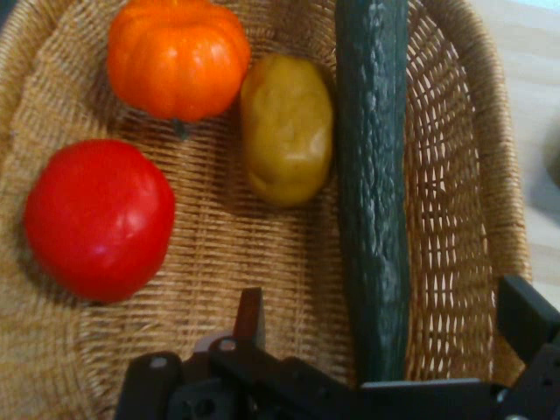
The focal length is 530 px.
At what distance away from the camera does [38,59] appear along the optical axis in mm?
280

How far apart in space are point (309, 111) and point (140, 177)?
94mm

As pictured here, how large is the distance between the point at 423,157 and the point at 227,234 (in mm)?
124

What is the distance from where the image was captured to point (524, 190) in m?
0.347

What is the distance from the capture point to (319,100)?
0.934ft

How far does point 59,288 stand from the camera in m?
0.271

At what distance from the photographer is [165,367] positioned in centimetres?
11.9

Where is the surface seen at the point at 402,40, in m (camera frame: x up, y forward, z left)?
(0.087, 0.274, -0.063)

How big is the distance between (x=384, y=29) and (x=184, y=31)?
0.100m

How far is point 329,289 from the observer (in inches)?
11.92

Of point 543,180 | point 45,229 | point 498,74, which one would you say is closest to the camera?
point 45,229

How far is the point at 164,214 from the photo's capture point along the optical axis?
25.5 centimetres

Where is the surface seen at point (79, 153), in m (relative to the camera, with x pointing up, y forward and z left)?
(0.026, 0.246, 0.093)

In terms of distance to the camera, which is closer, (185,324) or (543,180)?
(185,324)

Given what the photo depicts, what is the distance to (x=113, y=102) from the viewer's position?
1.048ft

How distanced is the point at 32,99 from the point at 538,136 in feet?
1.035

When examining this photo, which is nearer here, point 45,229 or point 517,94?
point 45,229

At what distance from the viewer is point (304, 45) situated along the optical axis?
360 mm

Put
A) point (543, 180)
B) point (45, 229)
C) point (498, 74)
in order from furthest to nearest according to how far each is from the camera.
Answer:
1. point (543, 180)
2. point (498, 74)
3. point (45, 229)

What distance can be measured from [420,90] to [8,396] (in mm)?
275

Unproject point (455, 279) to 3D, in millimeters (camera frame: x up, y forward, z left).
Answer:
(-36, 276, -91)
